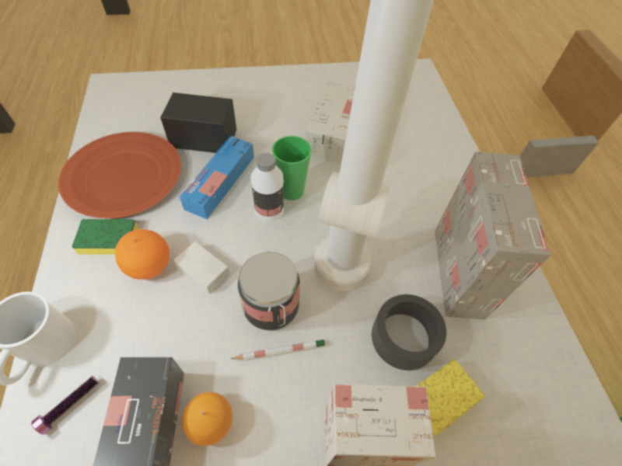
Taking depth into account, what's the distance between the cup located at (x=292, y=170) and the sponge located at (x=450, y=395)? [centimeters] Answer in a sentence.

Going straight from the cup located at (x=292, y=170) to the sponge located at (x=450, y=395) covers 41.8 cm.

Give the depth of the sponge located at (x=450, y=395) relative to the camera. [centimeters] Answer in a sentence.

As far as I can tell, the sponge located at (x=450, y=395) is 54.7 cm from the camera.

In the actual world, the bottle located at (x=267, y=189) is how far from the pencil located at (x=280, y=349)? [centimeters] Answer in a sentence.

The distance of the bottle located at (x=267, y=189) from the pencil located at (x=280, y=349) is about 25.5 cm.

What's the z-distance of the bottle located at (x=267, y=189) from the camera? [centimeters] Answer in a sentence.

As far as I can tell, the bottle located at (x=267, y=189) is 66.4 cm from the camera.

